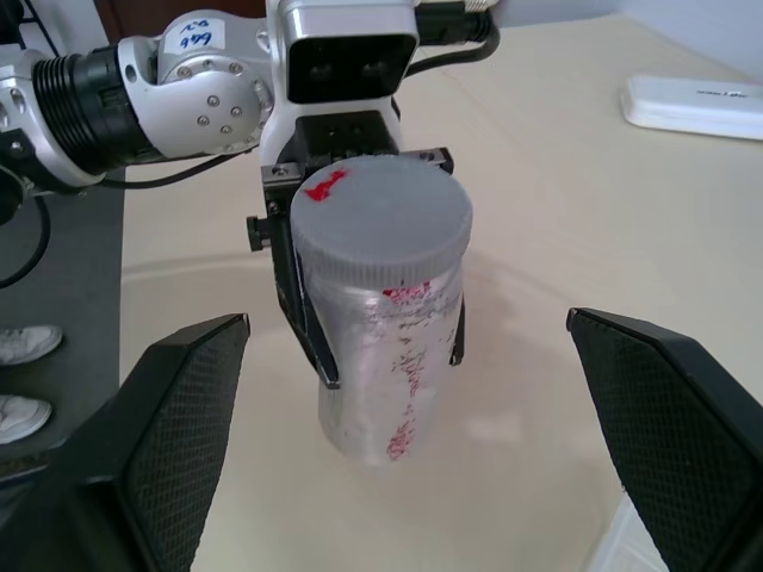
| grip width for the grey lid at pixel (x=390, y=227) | 5 centimeters |
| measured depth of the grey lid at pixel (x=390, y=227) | 13 centimeters |
